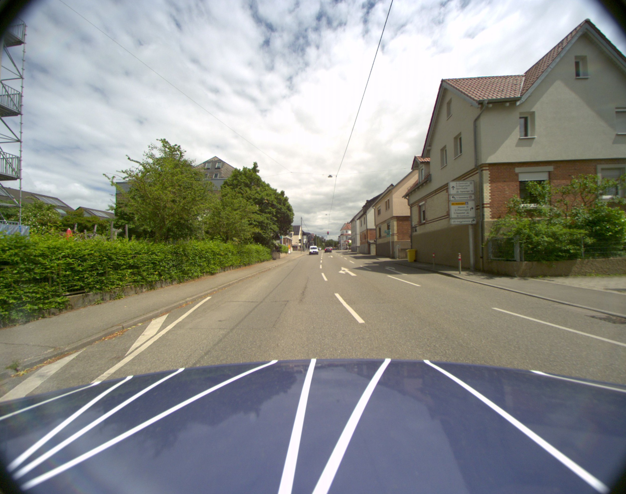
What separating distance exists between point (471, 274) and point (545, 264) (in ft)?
8.33

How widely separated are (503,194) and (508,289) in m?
5.83

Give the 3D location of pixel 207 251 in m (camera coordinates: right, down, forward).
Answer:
(-5.42, 0.09, 11.15)

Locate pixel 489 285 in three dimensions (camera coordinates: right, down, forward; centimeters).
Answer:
(643, 134, 807)

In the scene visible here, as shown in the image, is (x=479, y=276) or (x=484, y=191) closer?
(x=479, y=276)

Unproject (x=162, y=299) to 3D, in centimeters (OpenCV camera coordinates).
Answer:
(-481, 159, 697)

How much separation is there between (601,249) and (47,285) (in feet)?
62.7

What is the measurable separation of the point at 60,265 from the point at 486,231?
1539 cm

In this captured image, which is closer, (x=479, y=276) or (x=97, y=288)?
(x=97, y=288)

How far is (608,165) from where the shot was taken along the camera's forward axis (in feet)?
34.2

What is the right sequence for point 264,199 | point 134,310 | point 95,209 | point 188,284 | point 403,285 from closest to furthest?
1. point 134,310
2. point 403,285
3. point 188,284
4. point 264,199
5. point 95,209

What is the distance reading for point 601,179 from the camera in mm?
10479

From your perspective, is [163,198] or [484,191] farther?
[484,191]

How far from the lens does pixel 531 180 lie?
10.7 m

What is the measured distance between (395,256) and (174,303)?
22.3 meters

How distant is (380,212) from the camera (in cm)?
3168

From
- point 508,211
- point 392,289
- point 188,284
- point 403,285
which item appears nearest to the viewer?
point 392,289

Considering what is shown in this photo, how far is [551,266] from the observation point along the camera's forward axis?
8905 mm

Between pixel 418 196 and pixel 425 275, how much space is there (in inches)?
373

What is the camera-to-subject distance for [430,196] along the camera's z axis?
1623cm

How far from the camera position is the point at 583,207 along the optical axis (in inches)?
414

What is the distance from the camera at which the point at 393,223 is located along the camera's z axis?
991 inches

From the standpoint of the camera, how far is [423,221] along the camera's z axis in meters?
17.9
